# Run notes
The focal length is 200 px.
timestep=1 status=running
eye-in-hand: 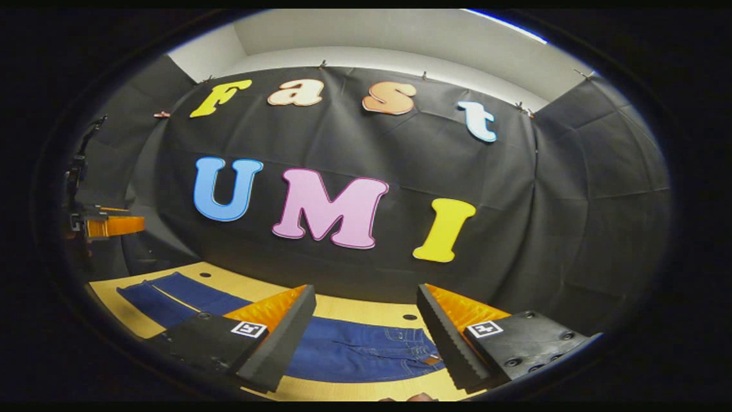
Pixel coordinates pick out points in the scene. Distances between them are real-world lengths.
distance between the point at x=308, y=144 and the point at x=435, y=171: 453 millimeters
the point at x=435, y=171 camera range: 635 millimeters
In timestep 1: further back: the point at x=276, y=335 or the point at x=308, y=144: the point at x=308, y=144
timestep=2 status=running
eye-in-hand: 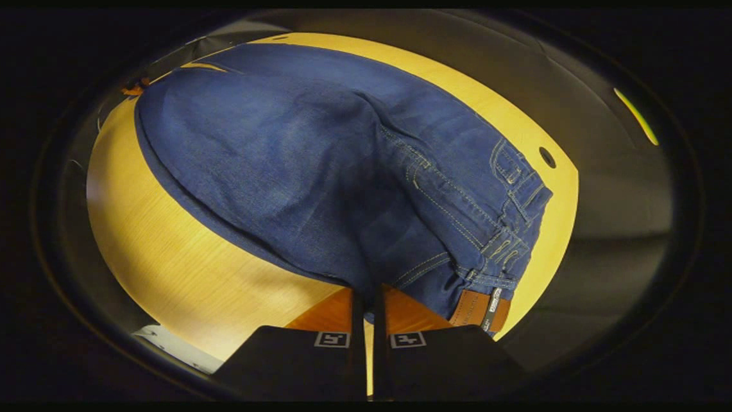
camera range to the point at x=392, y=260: 137 millimeters
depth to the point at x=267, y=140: 118 millimeters
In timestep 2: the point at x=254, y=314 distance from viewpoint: 111 millimeters
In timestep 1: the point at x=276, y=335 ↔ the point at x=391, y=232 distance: 616 millimeters
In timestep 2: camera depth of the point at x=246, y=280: 115 millimeters
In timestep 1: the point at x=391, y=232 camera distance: 665 millimeters
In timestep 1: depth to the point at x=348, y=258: 678 millimeters
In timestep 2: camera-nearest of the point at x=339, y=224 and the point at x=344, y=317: the point at x=344, y=317
